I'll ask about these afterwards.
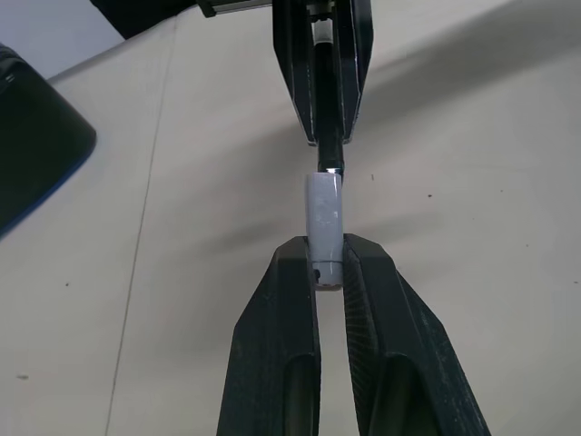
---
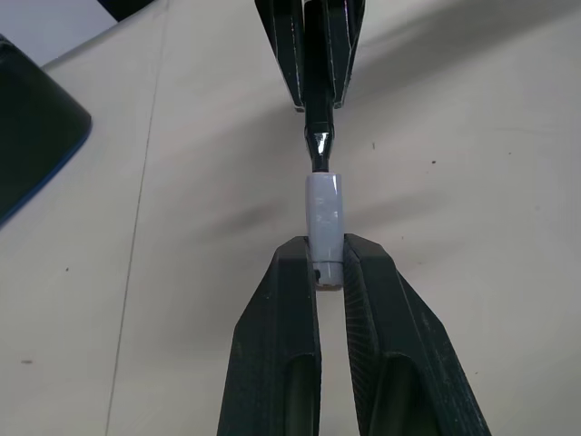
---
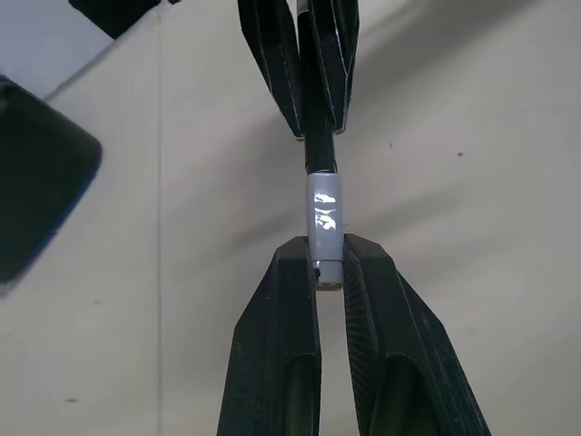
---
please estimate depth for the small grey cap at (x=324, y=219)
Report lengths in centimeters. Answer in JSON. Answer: {"estimate_cm": 9.6}
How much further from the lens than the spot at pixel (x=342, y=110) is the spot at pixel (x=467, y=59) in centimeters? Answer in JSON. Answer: {"estimate_cm": 10.1}
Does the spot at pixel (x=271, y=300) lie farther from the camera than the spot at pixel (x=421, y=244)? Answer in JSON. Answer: {"estimate": false}
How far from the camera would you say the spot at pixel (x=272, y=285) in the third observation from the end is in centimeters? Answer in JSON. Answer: {"estimate_cm": 7.4}
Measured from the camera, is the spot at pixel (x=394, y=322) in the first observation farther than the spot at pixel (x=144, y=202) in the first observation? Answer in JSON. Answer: {"estimate": false}
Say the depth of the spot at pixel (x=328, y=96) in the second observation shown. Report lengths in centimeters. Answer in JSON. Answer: {"estimate_cm": 10.9}
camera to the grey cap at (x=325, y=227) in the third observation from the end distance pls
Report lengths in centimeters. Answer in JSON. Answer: {"estimate_cm": 9.4}
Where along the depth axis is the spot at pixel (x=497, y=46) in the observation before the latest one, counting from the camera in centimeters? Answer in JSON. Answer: {"estimate_cm": 22.1}
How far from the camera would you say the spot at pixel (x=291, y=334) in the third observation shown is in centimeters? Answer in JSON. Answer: {"estimate_cm": 6.3}
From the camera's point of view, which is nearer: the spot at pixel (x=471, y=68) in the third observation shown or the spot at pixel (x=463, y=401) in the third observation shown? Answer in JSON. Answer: {"estimate": "spot at pixel (x=463, y=401) in the third observation shown"}
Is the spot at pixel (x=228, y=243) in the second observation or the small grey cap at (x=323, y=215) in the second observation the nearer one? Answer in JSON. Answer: {"estimate": "small grey cap at (x=323, y=215) in the second observation"}
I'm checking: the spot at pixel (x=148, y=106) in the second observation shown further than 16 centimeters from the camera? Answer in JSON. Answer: {"estimate": true}
